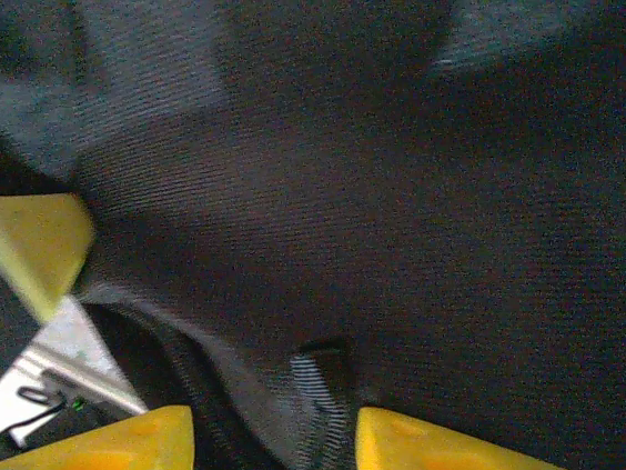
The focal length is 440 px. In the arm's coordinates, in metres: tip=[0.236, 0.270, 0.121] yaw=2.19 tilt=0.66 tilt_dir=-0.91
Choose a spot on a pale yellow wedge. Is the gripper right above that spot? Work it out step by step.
Pale yellow wedge: pixel (27, 246)
Spot straight below the gripper: (295, 407)
Gap right in the image ≈ -0.068 m
Gap up in the image ≈ 0.028 m
Image right, in the arm's axes = (cos(yaw), sin(yaw)) = (cos(2.19), sin(2.19)) = (-0.580, 0.814)
Image up, in the arm's axes = (-sin(yaw), cos(yaw)) = (-0.814, -0.580)
Move = gap right · image right + gap up · image up = -0.068 · (-0.580, 0.814) + 0.028 · (-0.814, -0.580) = (0.017, -0.072) m
Goal = tip + move = (0.236, 0.270) + (0.017, -0.072) = (0.253, 0.198) m
Distance to move = √(0.017² + (-0.072)²) = 0.074 m
Lined up (within 0.02 m)? 0.074 ≥ 0.02, so no
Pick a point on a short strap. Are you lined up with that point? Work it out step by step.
Short strap: pixel (319, 423)
Spot straight below the gripper: (295, 407)
Gap right in the image ≈ 0.007 m
Gap up in the image ≈ -0.001 m
Image right, in the arm's axes = (cos(yaw), sin(yaw)) = (cos(2.19), sin(2.19)) = (-0.580, 0.814)
Image up, in the arm's axes = (-sin(yaw), cos(yaw)) = (-0.814, -0.580)
Move = gap right · image right + gap up · image up = 0.007 · (-0.580, 0.814) + (-0.001) · (-0.814, -0.580) = (-0.003, 0.006) m
Goal = tip + move = (0.236, 0.270) + (-0.003, 0.006) = (0.233, 0.276) m
Distance to move = √((-0.003)² + 0.006²) = 0.007 m
Lined up (within 0.02 m)? 0.007 < 0.02, so yes
